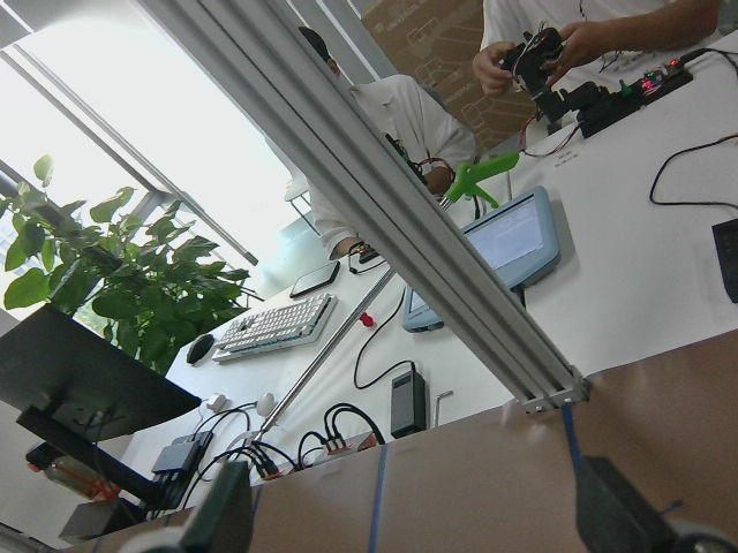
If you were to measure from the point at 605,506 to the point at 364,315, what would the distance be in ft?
2.998

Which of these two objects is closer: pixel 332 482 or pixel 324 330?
pixel 332 482

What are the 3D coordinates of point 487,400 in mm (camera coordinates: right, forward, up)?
(156, 725, -168)

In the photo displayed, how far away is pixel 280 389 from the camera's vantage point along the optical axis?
1109 millimetres

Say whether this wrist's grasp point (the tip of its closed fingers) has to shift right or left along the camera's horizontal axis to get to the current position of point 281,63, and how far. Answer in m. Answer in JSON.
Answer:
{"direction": "left", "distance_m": 0.073}

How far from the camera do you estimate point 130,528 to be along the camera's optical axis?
3.222 ft

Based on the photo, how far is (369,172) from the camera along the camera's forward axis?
0.403 meters

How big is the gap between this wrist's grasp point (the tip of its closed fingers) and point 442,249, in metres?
0.293

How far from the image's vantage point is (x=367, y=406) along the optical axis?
34.93 inches

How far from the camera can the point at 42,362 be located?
0.964m

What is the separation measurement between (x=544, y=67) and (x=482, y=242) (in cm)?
39.1

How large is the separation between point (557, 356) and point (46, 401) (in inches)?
39.53

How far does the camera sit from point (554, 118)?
1023 mm

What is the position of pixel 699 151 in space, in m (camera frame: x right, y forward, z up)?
(0.482, 0.785, 0.184)

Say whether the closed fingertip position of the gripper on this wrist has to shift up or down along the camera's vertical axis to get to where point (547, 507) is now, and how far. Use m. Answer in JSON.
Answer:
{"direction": "down", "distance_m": 0.154}

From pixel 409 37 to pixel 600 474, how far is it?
2.787 metres

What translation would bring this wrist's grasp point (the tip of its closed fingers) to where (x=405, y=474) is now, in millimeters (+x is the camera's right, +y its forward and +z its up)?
(28, 469, -174)

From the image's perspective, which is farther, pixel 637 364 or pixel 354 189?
pixel 637 364

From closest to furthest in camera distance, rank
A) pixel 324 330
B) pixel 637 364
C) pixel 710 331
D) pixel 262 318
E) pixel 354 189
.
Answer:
1. pixel 354 189
2. pixel 637 364
3. pixel 710 331
4. pixel 324 330
5. pixel 262 318

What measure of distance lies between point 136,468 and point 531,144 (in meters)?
1.201

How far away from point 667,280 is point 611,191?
233 mm

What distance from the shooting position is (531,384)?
20.94 inches

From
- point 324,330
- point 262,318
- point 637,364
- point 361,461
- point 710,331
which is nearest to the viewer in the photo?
point 637,364

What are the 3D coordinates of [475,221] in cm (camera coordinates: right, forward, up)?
(19.3, 99.3, 10.2)

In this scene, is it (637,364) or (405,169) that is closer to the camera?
(405,169)

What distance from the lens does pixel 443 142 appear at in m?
1.461

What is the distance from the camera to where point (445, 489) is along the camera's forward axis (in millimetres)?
578
